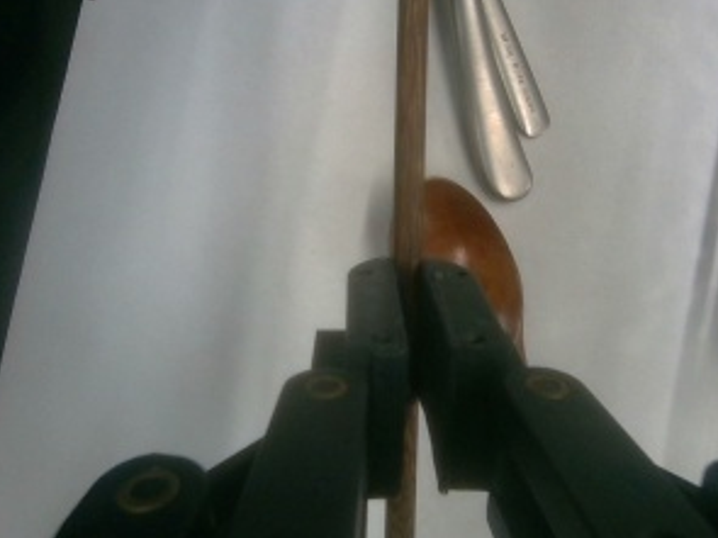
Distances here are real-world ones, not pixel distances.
Distance from point (456, 79) to point (658, 13)?
3.6 inches
quick q: point (658, 13) under 3.5 inches from the cam?
Nope
Can you measure point (711, 417) to point (205, 332)?
8.0 inches
Identify the one closer to the camera: point (711, 417) or point (456, 79).
Point (456, 79)
What depth would a depth sensor at the camera report for point (215, 157)?
6.7 inches
Distance of point (205, 332) from the lens?
6.7 inches
what is distance of point (324, 178) to the camera
7.0 inches
